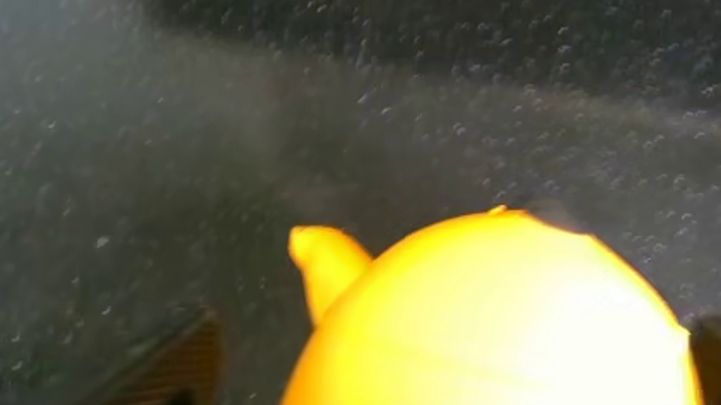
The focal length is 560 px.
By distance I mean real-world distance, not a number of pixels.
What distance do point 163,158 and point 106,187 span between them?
0.024 metres

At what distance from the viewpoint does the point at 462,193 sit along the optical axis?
208 mm

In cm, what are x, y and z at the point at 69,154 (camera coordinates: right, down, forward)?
(-11.5, -1.9, 23.3)

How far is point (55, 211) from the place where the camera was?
0.226m

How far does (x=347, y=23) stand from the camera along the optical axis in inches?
9.24

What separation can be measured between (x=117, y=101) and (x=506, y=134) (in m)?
0.160

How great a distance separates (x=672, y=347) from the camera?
0.072 metres

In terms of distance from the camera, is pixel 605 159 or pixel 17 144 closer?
pixel 605 159

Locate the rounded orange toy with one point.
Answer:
[482, 323]

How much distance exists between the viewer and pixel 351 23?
23.5 centimetres

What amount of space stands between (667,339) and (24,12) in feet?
0.929

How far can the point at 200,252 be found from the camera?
0.214 m

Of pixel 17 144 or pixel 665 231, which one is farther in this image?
pixel 17 144

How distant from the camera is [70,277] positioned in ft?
0.712

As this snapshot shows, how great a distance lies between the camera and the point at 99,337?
209 millimetres

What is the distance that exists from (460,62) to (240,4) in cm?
10.0

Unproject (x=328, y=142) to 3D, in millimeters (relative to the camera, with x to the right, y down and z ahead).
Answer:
(-12, -24, 221)
